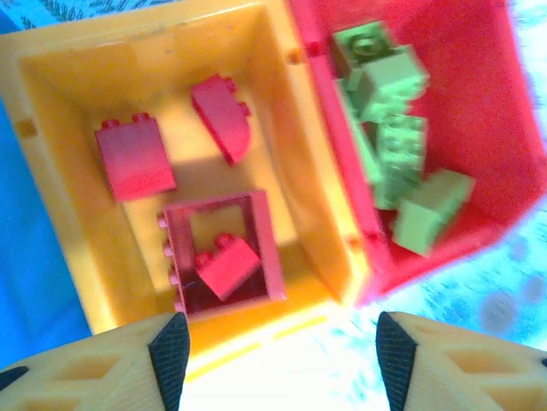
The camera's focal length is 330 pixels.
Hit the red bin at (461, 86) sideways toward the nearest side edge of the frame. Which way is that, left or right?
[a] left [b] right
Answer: b
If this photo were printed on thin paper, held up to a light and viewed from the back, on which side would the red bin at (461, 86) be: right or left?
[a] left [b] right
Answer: a
